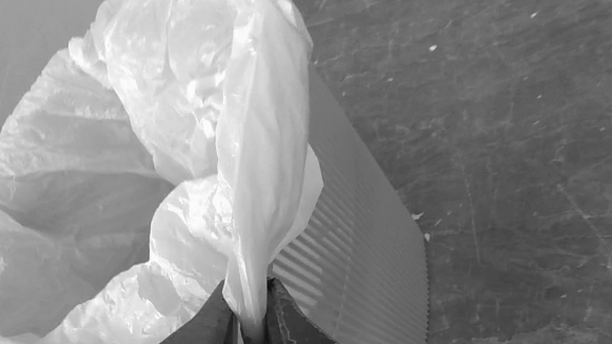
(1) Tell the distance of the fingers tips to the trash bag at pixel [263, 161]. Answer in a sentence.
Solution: Right now, the trash bag at pixel [263, 161] is 4.3 cm from the gripper tips.
